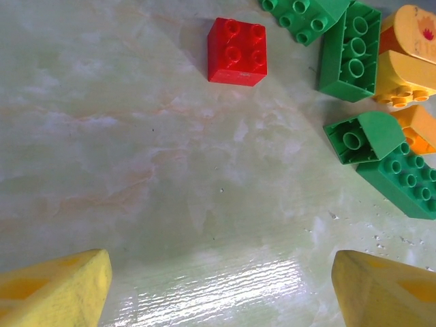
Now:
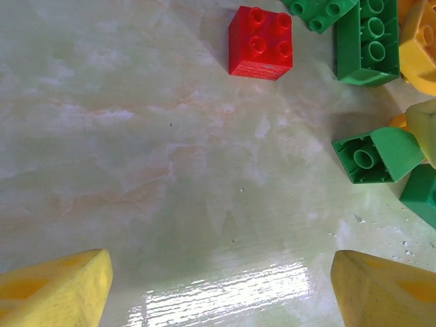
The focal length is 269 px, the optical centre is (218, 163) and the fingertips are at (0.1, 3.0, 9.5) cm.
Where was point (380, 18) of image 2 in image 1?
[363, 39]
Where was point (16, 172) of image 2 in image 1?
[3, 177]
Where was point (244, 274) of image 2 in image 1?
[225, 270]
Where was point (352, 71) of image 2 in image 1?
[330, 83]
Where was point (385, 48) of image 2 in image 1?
[364, 67]
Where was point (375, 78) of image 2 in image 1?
[352, 92]
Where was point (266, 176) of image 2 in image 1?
[244, 177]
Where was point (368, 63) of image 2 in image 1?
[347, 78]
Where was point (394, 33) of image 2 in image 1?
[374, 55]
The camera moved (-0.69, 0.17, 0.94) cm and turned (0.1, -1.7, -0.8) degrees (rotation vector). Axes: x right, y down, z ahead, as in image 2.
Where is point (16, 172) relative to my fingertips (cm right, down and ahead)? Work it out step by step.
Same point in image 1: (3, 177)
Lens distortion: small
Without the rotation = (3, 177) rotated by (-0.1, 1.7, 0.8) degrees = (16, 174)
Shift in y = 174 - 172 = 2 px, too small to triangulate
Depth ≈ 12.4 cm
Right of the camera ≈ -9.5 cm
Down from the camera ≈ 0.4 cm
From the fingertips = (right, down, depth) - fingertips = (-9.5, 0.4, 12.4) - (0.1, 3.0, 9.5) = (-9.6, -2.6, 2.9) cm
Is that point where the fingertips would close? no
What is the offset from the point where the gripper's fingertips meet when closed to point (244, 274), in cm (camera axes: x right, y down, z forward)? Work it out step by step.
Same point in image 1: (225, 270)
Lens distortion: small, but the shift is too small to rely on once the turn is undone
Depth ≈ 15.0 cm
Right of the camera = (x - centre x) · depth / focal length = (244 - 218) · 15.0 / 269 = 1.4 cm
Down from the camera = (y - centre y) · depth / focal length = (274 - 163) · 15.0 / 269 = 6.2 cm
From the fingertips = (right, down, depth) - fingertips = (1.4, 6.2, 15.0) - (0.1, 3.0, 9.5) = (1.3, 3.2, 5.5) cm
Is that point where the fingertips would close? no
